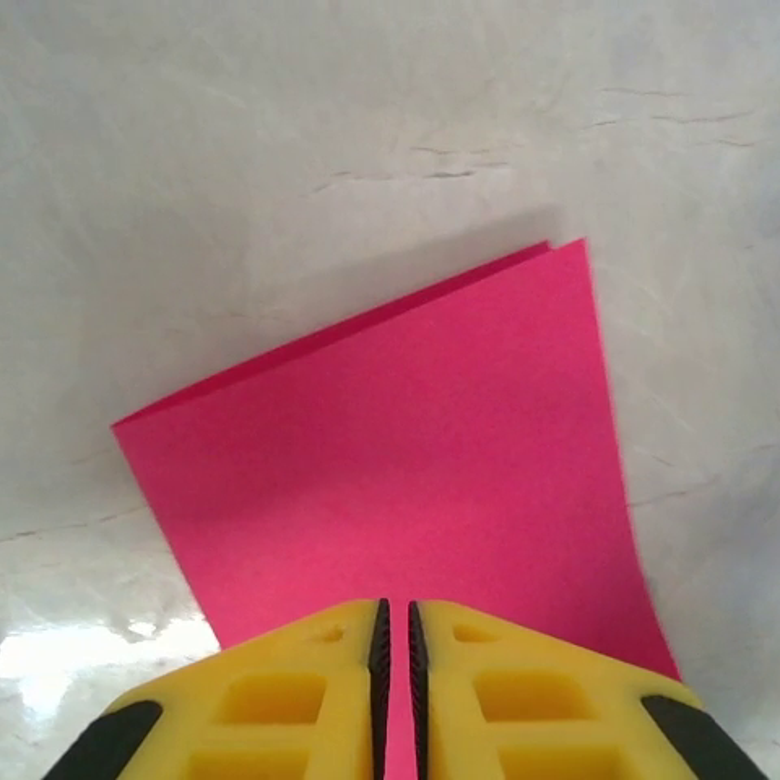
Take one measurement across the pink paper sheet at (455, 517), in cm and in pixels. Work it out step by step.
True size ~ 9.7 cm
Edge pixels: (206, 614), (618, 455)
Size in the image = sqrt((618 - 206)**2 + (614 - 455)**2) = 442 px
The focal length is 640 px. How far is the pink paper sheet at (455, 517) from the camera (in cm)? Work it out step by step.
Distance from the camera = focal length * true size / size in the image = 640 * 9.7 / 442 = 14.0 cm
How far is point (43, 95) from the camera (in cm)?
10.0
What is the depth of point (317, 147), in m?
0.116
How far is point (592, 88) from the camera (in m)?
0.131
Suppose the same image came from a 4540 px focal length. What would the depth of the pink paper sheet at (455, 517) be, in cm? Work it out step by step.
Distance from the camera = focal length * true size / size in the image = 4540 * 9.7 / 442 = 99.6 cm
